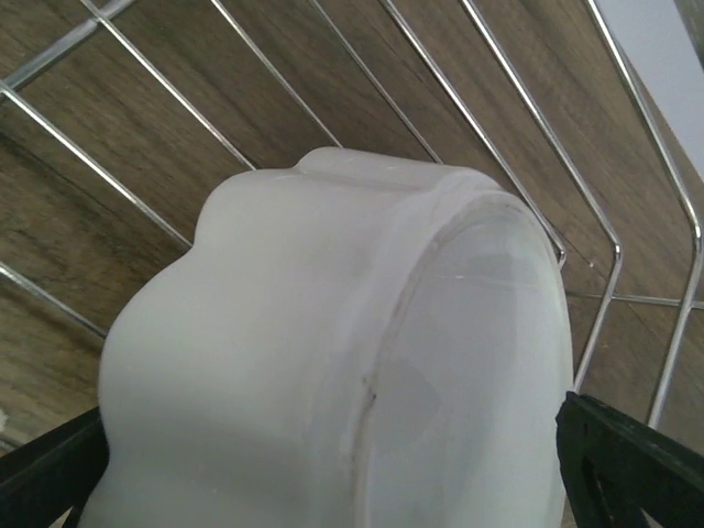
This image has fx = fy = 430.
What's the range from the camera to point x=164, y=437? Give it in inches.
2.7 inches
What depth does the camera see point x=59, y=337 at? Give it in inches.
4.9 inches
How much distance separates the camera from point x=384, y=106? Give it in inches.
7.6 inches
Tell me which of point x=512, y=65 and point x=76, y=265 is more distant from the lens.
Point x=512, y=65
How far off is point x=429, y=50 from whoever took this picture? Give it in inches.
8.2 inches
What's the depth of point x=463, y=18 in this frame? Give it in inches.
8.8 inches
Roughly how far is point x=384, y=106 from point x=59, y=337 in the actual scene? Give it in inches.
6.0 inches
